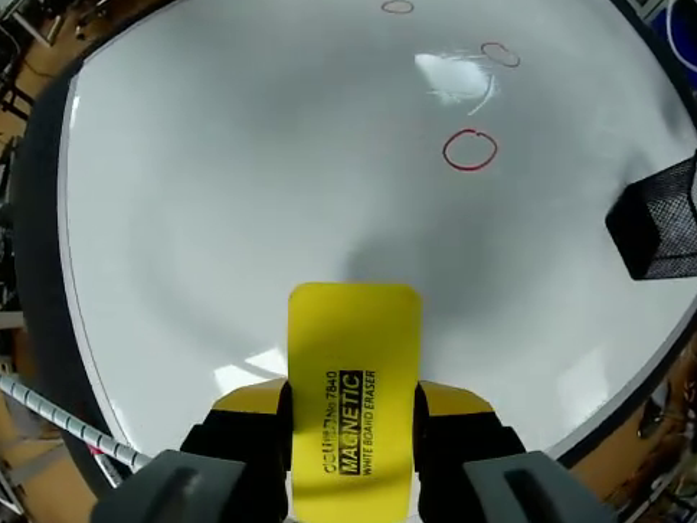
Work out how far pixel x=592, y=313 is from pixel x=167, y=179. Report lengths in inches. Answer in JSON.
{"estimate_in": 13.8}
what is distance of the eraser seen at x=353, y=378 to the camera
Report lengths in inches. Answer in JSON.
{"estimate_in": 3.8}
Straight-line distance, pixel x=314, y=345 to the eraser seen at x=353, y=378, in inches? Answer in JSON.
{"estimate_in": 0.7}
